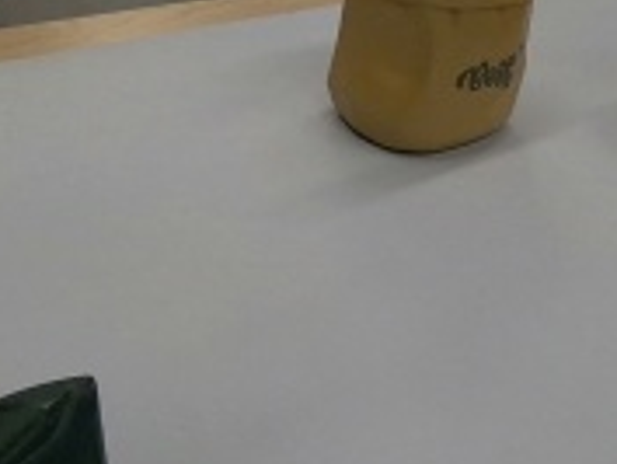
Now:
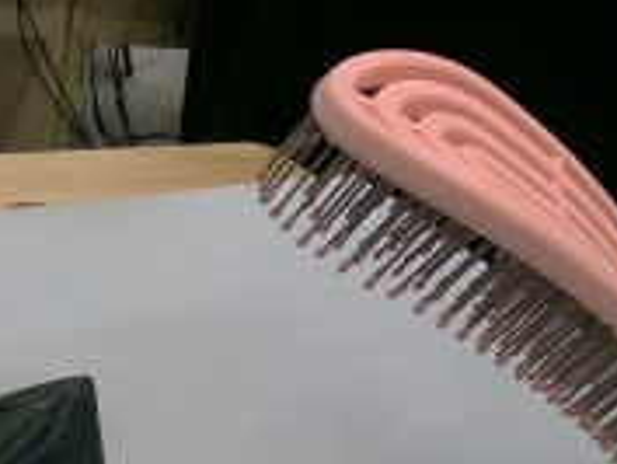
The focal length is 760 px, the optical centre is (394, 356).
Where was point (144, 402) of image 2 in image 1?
[603, 87]
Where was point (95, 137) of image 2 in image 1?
hidden
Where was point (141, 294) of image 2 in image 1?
[562, 32]
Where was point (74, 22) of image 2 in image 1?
out of view
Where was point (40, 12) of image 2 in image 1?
out of view
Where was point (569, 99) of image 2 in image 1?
out of view
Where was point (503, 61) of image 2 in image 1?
out of view
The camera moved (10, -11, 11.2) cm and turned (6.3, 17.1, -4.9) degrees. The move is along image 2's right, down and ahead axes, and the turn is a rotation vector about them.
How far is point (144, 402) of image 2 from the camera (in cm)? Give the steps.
Match in image 1: (603, 87)
Lens distortion: small
With the camera's turn undone = (603, 87) rotated by (-6.3, -17.1, 4.9) degrees = (386, 195)
Parallax in x = 386 - 144 = 242 px
Pixels from centre = 386 - 394 = -8 px
Depth = (focal length × move right - pixels from centre × move ahead) / parallax = (760 × 10 - (-8) × 11.2) / 242 = (7600 - (-89.6)) / 242 = 7689.6 / 242 = 31.8 cm
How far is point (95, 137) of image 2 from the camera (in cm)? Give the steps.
Match in image 1: hidden, so can't triangulate
Estimated depth ≈ 170.5 cm
